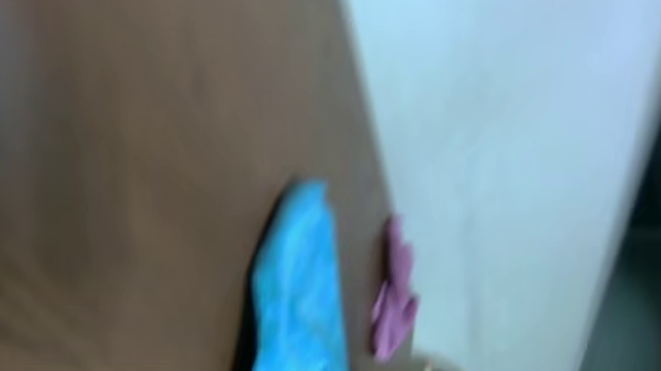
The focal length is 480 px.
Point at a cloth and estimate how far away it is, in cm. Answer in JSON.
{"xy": [396, 304], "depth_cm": 77.1}
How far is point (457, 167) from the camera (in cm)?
80.8
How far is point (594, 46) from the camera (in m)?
0.607
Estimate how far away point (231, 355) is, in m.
0.346
